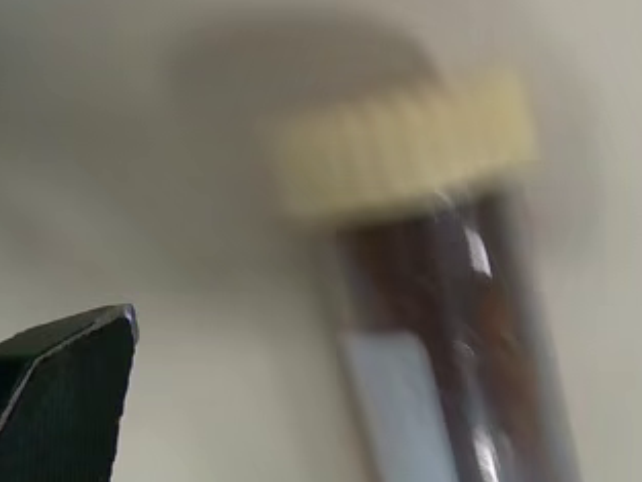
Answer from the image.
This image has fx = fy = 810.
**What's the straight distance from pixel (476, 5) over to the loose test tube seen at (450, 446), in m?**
approximately 0.062 meters

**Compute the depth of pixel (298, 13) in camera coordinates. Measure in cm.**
approximately 11.5 centimeters

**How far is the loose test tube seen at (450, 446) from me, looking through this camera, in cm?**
approximately 11.2 centimeters

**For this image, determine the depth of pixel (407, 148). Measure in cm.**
approximately 10.5 centimeters

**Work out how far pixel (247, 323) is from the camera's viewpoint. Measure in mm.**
approximately 120 millimeters

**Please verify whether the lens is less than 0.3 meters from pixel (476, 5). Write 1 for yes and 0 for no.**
1

